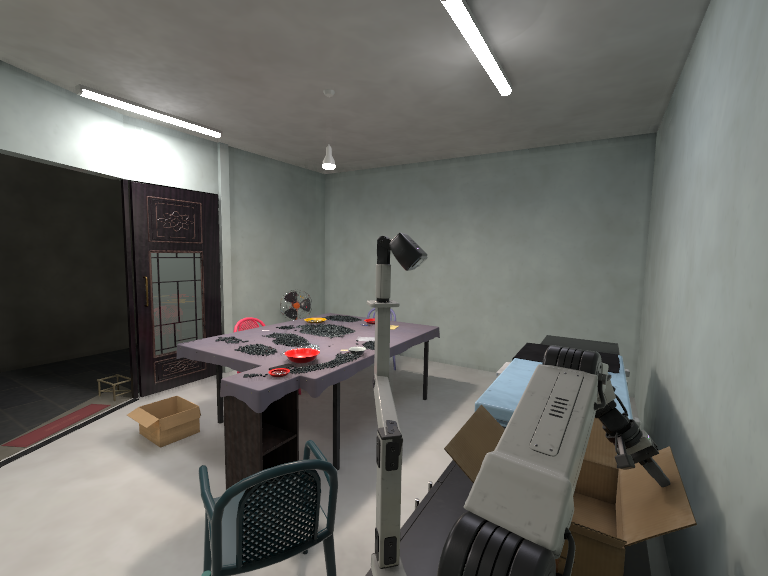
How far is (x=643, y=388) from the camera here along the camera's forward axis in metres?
3.167

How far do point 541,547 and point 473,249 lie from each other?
4452 millimetres

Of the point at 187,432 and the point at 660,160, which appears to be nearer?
the point at 187,432

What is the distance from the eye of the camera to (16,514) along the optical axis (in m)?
2.016

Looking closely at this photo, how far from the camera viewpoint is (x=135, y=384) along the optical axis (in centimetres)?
360.0

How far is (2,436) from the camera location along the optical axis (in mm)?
2840

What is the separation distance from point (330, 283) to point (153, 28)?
4.091 meters

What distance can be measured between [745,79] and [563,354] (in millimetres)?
1351

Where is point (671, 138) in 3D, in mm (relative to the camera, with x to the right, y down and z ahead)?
(2078, -1081, 2636)

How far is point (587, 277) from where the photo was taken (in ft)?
13.077

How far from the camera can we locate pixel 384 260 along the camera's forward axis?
2.540 ft

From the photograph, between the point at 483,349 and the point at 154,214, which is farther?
the point at 483,349

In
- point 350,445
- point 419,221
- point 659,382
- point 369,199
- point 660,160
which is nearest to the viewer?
point 659,382

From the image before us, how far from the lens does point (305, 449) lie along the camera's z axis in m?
1.679

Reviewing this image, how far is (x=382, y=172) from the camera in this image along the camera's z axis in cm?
522.1

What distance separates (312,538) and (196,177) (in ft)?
12.597

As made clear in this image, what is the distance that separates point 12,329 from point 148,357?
7.262 ft

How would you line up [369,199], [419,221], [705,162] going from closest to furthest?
[705,162], [419,221], [369,199]

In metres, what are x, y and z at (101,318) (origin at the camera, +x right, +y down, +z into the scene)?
(-3.965, 0.428, 5.119)

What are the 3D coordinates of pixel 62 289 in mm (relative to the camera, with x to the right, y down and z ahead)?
(-4169, 19, 4729)

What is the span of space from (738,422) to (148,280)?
4.217m

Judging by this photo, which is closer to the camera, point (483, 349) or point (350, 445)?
point (350, 445)

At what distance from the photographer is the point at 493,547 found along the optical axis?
33.6cm
